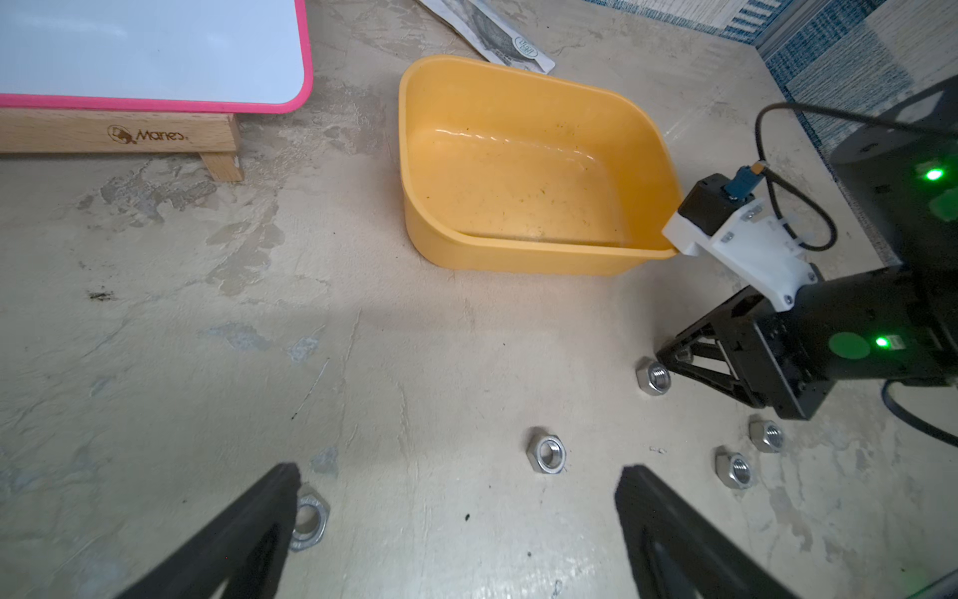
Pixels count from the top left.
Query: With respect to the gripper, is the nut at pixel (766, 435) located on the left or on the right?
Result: Going by the photo, right.
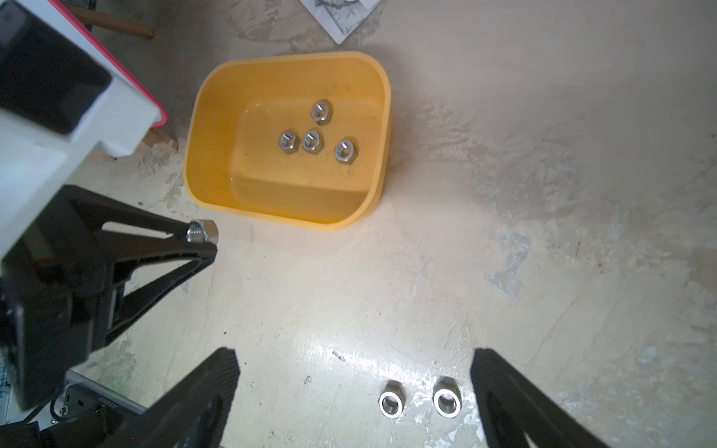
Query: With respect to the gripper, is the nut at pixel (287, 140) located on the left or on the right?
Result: Going by the photo, left.
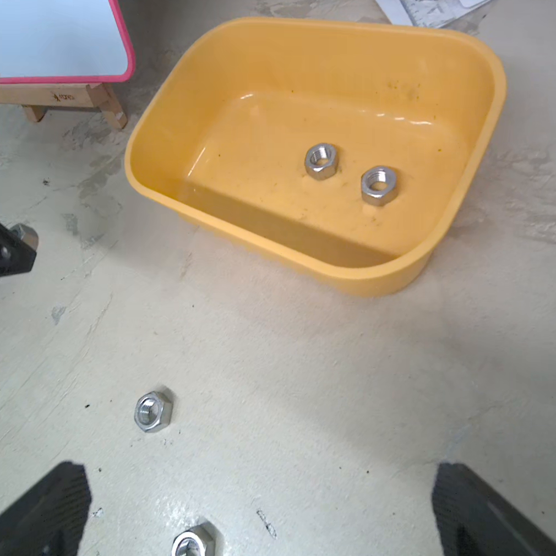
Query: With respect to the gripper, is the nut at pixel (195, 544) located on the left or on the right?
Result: Going by the photo, left.
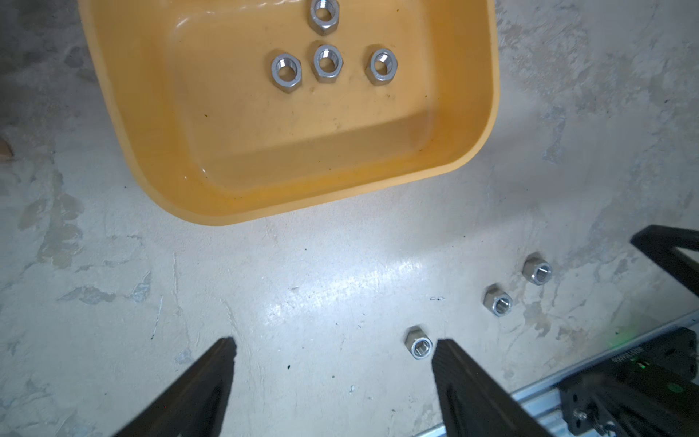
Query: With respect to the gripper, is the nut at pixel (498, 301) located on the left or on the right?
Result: Going by the photo, right.
